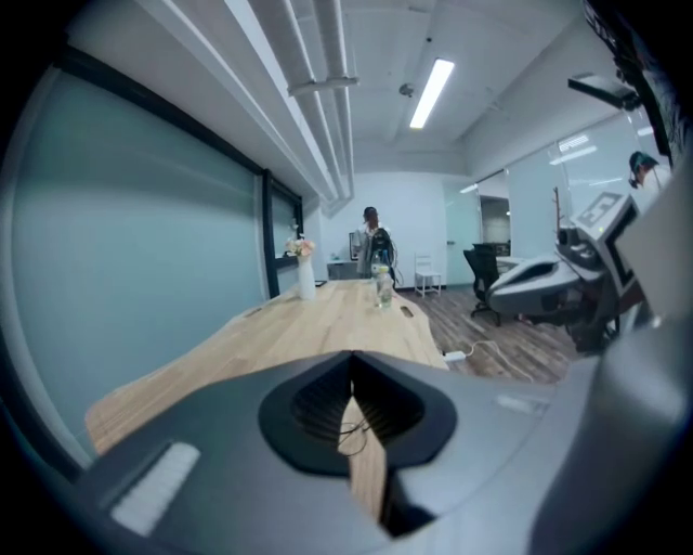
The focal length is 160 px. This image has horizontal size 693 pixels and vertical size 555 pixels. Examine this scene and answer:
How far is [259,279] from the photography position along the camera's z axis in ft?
4.438

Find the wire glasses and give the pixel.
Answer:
(353,435)

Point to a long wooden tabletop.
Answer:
(324, 324)

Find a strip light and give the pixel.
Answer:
[432,93]

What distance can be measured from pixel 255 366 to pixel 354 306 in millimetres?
483

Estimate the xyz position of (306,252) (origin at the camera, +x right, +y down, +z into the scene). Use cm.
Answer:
(-21.7, -10.9, 83.1)

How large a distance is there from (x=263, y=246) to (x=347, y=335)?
1.249 metres

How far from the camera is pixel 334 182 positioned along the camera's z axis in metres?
2.377

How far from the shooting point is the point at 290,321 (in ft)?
1.968

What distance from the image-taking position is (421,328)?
0.482 m

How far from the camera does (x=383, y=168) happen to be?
10.024 ft

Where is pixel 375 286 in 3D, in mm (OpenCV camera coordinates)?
(174, 91, 1072)

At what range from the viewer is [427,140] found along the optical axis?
2.889 meters

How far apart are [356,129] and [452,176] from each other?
88.76 inches

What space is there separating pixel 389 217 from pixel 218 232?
9.735ft

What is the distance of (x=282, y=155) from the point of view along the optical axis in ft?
3.617

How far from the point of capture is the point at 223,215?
3.016ft

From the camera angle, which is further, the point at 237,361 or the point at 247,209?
the point at 247,209

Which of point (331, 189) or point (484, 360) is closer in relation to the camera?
point (484, 360)
